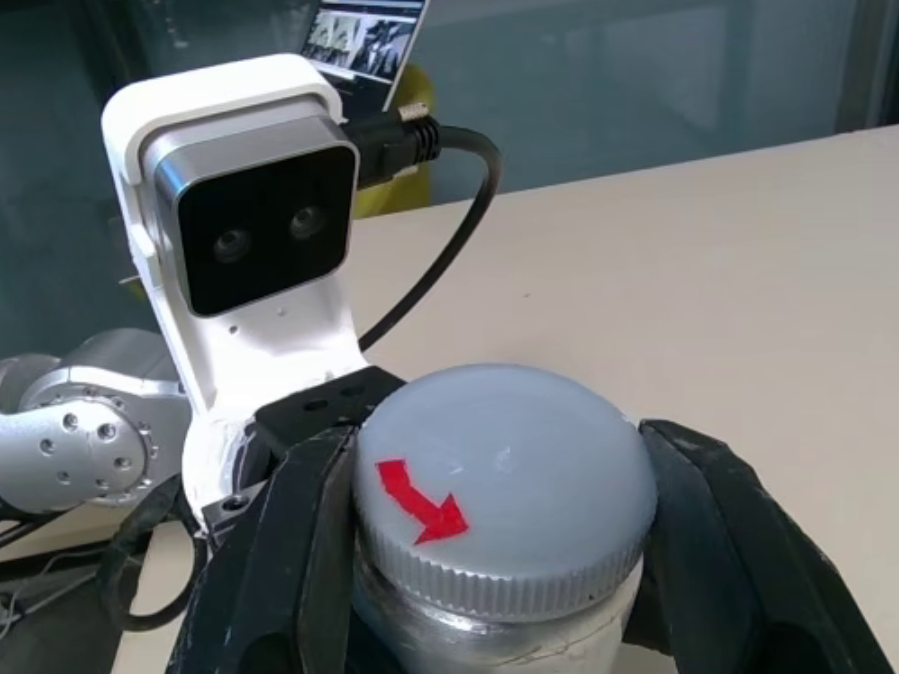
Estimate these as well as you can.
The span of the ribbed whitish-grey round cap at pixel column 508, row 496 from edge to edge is 4.8 cm.
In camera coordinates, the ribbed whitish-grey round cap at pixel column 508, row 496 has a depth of 10.9 cm.
